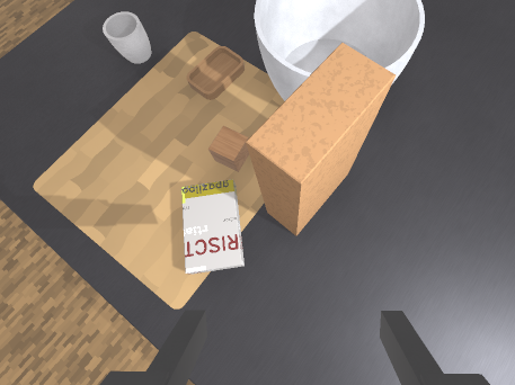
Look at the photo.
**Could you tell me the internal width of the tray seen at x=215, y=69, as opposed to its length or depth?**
4 cm

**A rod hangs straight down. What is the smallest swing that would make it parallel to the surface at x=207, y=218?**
90 deg

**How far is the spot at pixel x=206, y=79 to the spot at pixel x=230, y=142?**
12 cm

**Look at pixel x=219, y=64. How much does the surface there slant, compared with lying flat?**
1 deg

